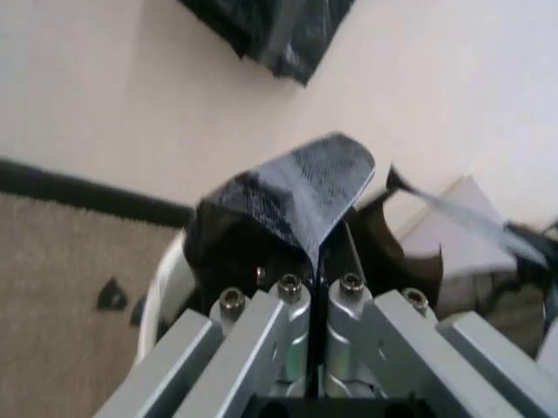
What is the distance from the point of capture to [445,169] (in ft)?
2.971

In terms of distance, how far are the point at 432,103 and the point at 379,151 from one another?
5.82 inches

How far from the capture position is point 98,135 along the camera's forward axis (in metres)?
0.443

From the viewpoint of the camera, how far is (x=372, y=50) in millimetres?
535

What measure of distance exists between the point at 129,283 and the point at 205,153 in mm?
222

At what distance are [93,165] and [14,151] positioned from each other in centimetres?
10.0

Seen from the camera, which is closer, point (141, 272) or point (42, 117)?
point (42, 117)

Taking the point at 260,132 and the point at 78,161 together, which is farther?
the point at 260,132

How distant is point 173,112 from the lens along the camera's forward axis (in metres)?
0.466

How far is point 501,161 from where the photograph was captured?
1011 millimetres

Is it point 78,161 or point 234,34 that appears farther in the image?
point 78,161

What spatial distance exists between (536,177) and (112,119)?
4.944 feet

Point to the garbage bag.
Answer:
(296, 186)

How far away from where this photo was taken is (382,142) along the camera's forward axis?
2.326 ft

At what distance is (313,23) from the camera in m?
0.413

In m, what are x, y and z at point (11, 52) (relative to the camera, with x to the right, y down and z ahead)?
(-0.333, -0.147, 0.343)

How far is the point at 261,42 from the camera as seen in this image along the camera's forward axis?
0.326 meters

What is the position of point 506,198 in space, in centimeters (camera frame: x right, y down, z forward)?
(101.3, -4.1, 124.2)
